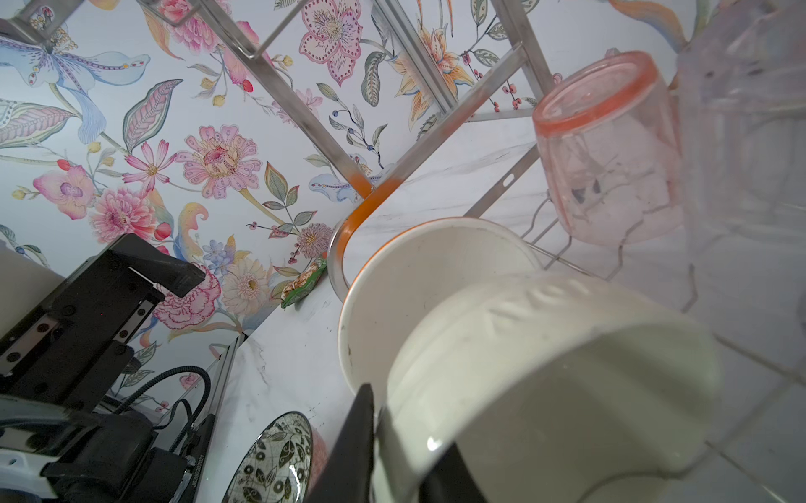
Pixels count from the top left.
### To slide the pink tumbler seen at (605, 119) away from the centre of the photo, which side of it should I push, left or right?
Left.

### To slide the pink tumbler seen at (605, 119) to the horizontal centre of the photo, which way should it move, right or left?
Left.

